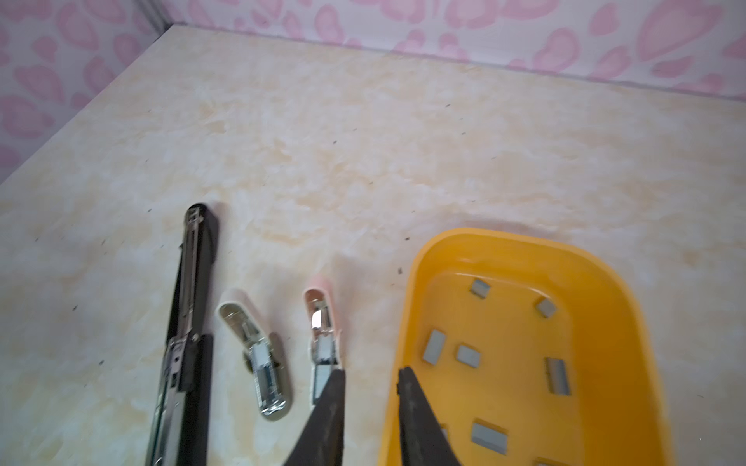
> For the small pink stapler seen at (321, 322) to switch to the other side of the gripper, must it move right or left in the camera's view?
right
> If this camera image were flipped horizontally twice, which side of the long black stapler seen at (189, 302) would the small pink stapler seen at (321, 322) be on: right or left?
right
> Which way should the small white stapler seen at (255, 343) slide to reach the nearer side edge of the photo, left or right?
left
